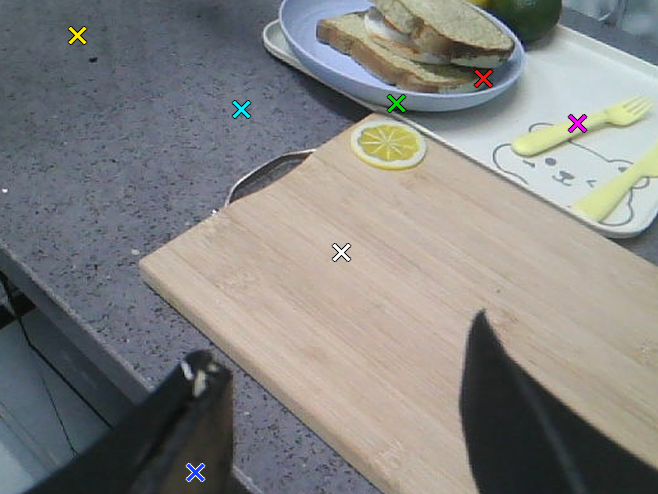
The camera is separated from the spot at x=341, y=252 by 401 mm.
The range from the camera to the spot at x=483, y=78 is 542 mm.
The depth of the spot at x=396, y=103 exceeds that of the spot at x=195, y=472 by 406 mm.
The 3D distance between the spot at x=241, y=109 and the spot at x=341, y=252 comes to 188 mm.
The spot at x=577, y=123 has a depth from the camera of 535 mm.
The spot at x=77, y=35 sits 574 mm from the camera.
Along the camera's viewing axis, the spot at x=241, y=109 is 523 mm out.
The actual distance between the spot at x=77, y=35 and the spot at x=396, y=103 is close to 303 mm.
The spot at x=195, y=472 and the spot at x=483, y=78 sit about 505 mm from each other.
